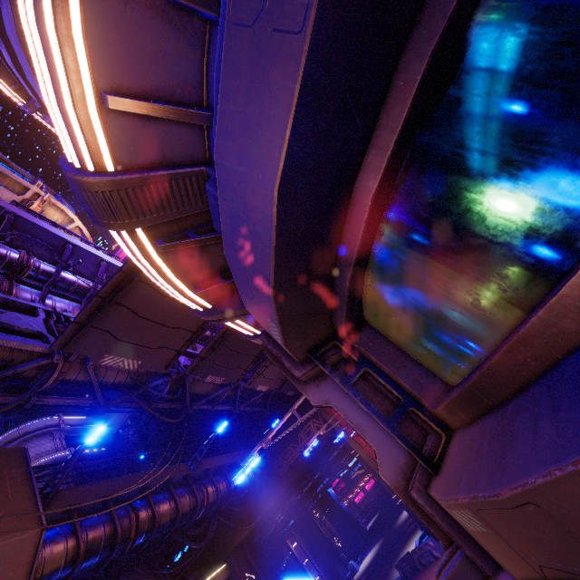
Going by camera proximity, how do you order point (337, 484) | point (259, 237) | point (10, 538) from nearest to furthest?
point (259, 237), point (10, 538), point (337, 484)

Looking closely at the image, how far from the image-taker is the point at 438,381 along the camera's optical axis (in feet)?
8.74

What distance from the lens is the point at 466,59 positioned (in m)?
1.47

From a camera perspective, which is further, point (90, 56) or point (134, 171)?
point (134, 171)

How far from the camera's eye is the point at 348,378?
3.02 meters

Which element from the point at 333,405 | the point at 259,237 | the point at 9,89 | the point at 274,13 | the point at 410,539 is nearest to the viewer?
the point at 274,13

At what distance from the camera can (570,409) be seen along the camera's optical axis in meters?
1.18

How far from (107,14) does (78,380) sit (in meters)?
11.4

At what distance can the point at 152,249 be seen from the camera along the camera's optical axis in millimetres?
3170

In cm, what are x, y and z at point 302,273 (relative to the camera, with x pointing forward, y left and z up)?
(220, -9, 13)

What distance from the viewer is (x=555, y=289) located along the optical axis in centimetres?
134

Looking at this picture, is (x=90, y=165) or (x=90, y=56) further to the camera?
(x=90, y=165)

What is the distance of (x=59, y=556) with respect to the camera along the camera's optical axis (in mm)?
9586

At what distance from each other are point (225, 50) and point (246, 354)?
1330 cm

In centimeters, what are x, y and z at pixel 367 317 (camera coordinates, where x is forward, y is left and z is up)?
(297, -79, -28)

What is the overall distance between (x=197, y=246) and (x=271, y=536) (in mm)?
32304

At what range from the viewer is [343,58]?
1379mm

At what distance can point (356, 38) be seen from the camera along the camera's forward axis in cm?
135

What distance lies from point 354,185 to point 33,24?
2.38 m

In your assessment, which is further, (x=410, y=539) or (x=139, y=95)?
(x=410, y=539)

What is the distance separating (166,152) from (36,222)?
11.4 metres

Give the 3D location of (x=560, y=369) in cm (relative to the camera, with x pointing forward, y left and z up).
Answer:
(137, -128, -37)

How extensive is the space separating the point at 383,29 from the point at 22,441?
41910 mm
